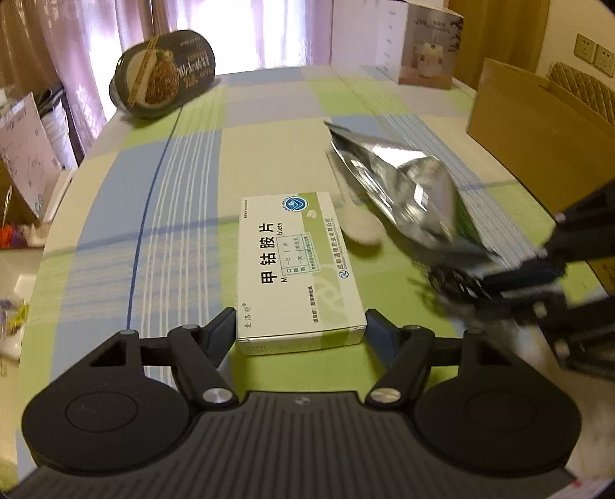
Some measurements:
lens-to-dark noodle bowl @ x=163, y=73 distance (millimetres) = 341
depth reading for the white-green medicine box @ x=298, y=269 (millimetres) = 165
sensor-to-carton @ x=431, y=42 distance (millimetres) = 410
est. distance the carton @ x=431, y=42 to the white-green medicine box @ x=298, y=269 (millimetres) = 534
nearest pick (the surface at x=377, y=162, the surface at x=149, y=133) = surface at x=377, y=162
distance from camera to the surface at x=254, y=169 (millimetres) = 279
